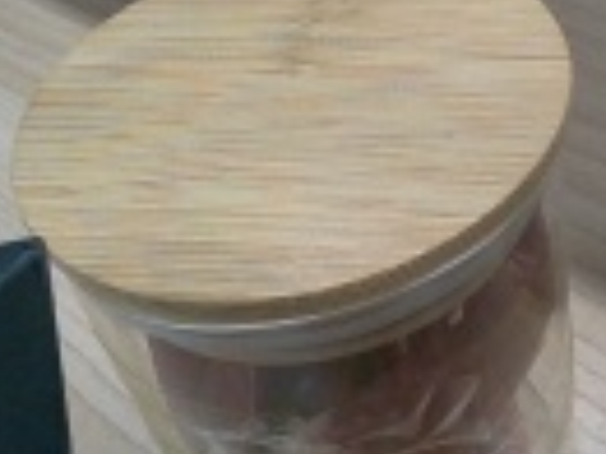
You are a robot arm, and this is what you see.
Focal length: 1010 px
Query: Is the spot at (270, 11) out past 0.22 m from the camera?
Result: no
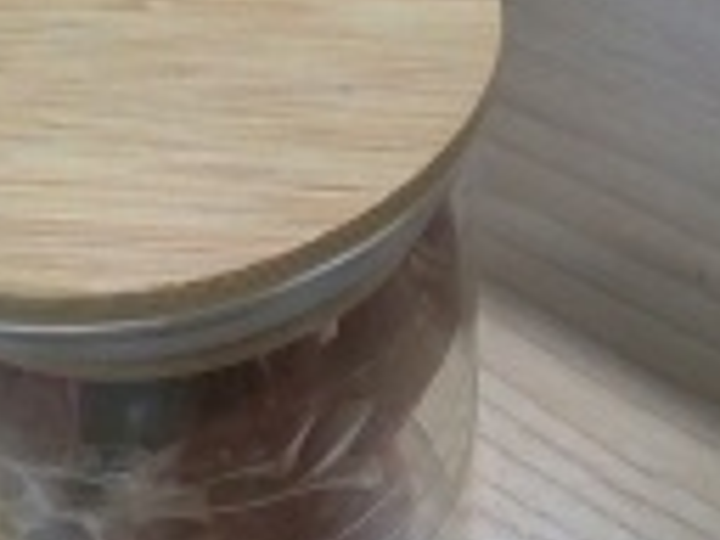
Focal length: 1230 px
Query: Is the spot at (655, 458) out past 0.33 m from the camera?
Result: no
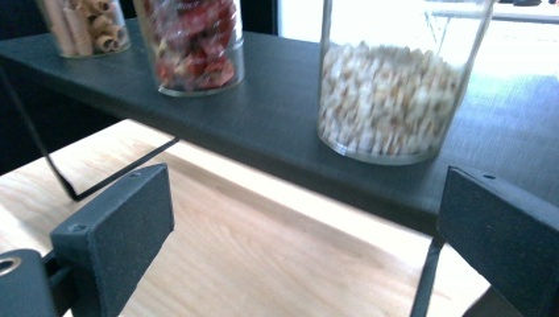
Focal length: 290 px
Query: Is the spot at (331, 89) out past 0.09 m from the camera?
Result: yes
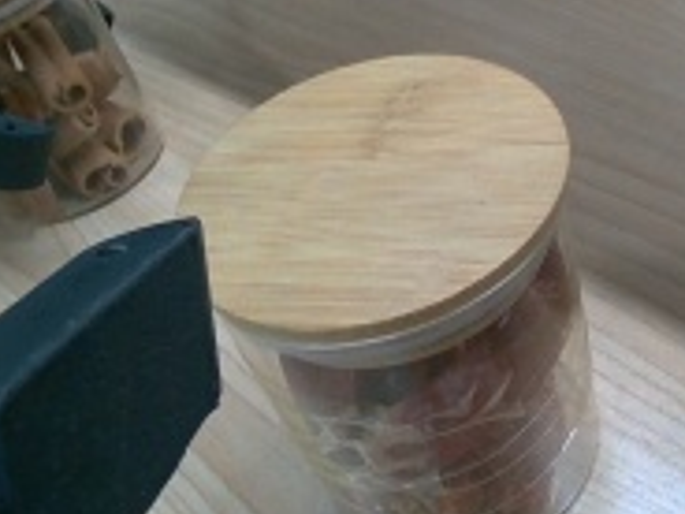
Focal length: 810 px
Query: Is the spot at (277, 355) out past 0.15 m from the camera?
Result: no
